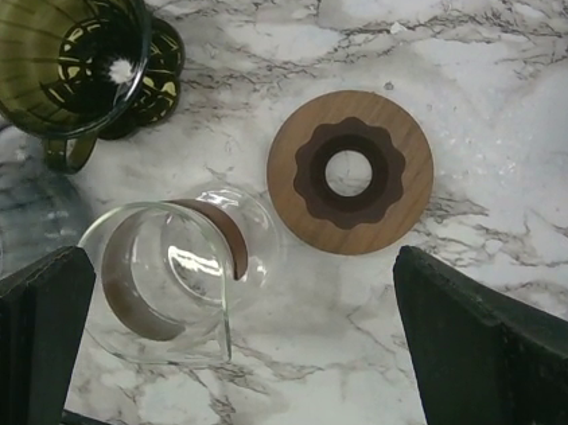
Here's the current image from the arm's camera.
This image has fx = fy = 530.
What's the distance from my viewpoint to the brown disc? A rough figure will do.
~32 centimetres.
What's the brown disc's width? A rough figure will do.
~10 centimetres.
